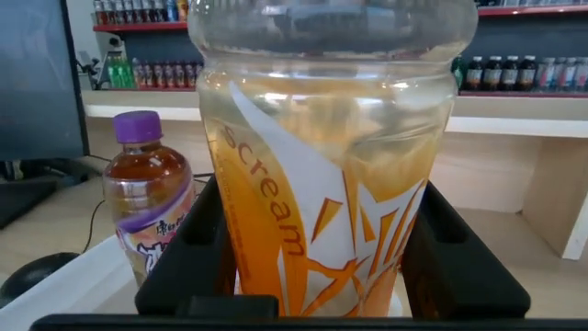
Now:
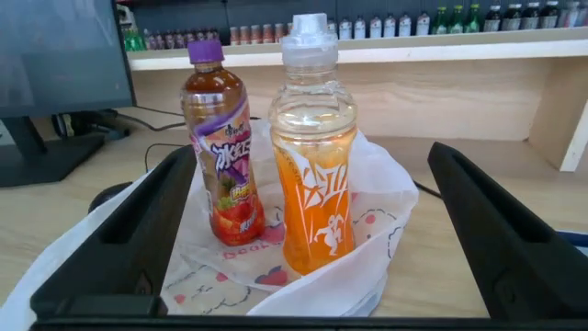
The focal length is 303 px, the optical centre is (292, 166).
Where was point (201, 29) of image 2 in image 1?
[190, 62]
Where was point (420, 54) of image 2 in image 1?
hidden
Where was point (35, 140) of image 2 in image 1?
out of view
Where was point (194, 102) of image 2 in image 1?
[118, 193]
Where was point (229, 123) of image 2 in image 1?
[162, 219]
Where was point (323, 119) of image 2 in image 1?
hidden
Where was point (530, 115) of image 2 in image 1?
[523, 187]
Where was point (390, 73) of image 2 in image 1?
hidden
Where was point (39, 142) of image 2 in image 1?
out of view
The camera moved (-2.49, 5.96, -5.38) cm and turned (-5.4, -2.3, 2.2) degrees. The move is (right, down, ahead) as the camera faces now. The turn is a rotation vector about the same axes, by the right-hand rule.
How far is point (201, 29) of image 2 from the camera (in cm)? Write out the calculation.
In image 1: (190, 62)
Lens distortion: small
Corrected for the turn = (190, 62) rotated by (5.4, 2.3, -2.2) degrees = (195, 34)
Disparity in x = 195 − 201 = -6 px, too small to triangulate
Depth ≈ 200.8 cm
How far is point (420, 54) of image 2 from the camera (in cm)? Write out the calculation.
In image 1: hidden, so can't triangulate
Depth ≈ 40.2 cm
